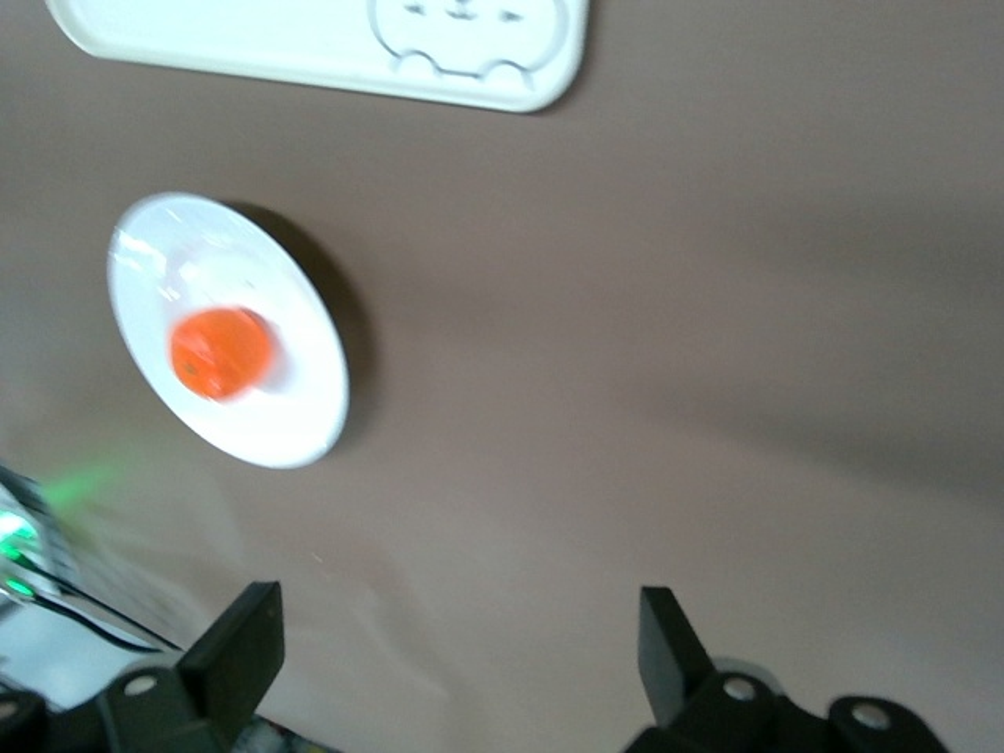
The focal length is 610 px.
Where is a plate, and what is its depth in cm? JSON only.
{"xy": [185, 254], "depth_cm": 46.5}
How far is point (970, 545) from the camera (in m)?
0.35
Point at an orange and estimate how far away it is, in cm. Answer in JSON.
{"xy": [221, 345], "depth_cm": 44.2}
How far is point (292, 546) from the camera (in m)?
0.60
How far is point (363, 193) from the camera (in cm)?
39.8
